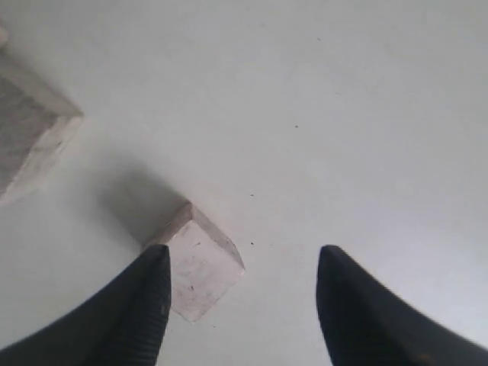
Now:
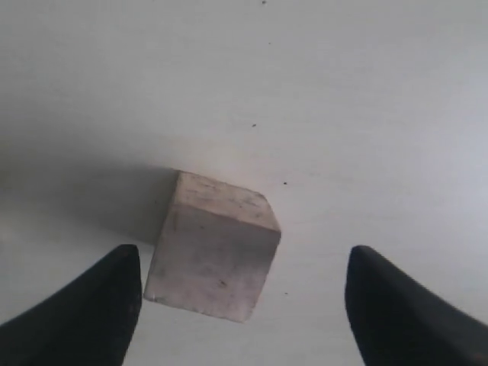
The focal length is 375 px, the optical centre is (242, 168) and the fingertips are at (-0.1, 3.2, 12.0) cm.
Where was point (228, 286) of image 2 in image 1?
[194, 291]
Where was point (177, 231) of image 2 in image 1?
[183, 238]
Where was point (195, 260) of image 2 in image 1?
[183, 264]
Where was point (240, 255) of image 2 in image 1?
[212, 273]
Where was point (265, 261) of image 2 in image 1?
[225, 285]
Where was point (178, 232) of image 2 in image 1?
[183, 239]
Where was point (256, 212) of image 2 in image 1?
[232, 250]
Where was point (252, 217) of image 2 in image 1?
[230, 252]
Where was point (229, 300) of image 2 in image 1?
[189, 302]
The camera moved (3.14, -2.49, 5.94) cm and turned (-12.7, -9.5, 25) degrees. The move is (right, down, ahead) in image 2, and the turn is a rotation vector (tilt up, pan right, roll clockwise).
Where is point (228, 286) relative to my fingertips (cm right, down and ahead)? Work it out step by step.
In image 1: (194, 291)
Lens distortion: small
Corrected for the turn = (194, 291) rotated by (12.7, 9.5, -25) degrees = (292, 201)
Parallax in y = 201 − 286 = -85 px
Pixels from centre = 201 − 168 = 33 px
Depth = (focal length × move down − pixels from centre × move ahead) / parallax = (375 × (-2.49) − 33 × 5.94) / (-85) = (-933.75 − 196.02) / (-85) = -1129.77 / (-85) = 13.3 cm
Right of the camera = (x − centre x) × depth / focal length = (228 − 242) × 13.3 / 375 = -0.5 cm
Down from the camera = (y − centre y) × depth / focal length = (286 − 168) × 13.3 / 375 = 4.2 cm
From the fingertips = (right, down, depth) − fingertips = (-0.5, 4.2, 13.3) − (-0.1, 3.2, 12.0) = (-0.4, 1.0, 1.3) cm
Would the fingertips close on that exact spot? maybe
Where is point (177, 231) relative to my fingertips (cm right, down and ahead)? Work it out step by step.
In image 1: (183, 238)
Lens distortion: small
Corrected for the turn = (183, 238) rotated by (12.7, 9.5, -25) degrees = (261, 161)
Parallax in x = 261 − 177 = 84 px
Pixels from centre = 261 − 242 = 19 px
Depth = (focal length × move right − pixels from centre × move ahead) / parallax = (375 × 3.14 − 19 × 5.94) / 84 = (1177.5 − 112.86) / 84 = 1064.64 / 84 = 12.7 cm
Right of the camera = (x − centre x) × depth / focal length = (177 − 242) × 12.7 / 375 = -2.2 cm
Down from the camera = (y − centre y) × depth / focal length = (231 − 168) × 12.7 / 375 = 2.1 cm
From the fingertips = (right, down, depth) − fingertips = (-2.2, 2.1, 12.7) − (-0.1, 3.2, 12.0) = (-2.1, -1.1, 0.7) cm
Would the fingertips close on that exact spot? maybe
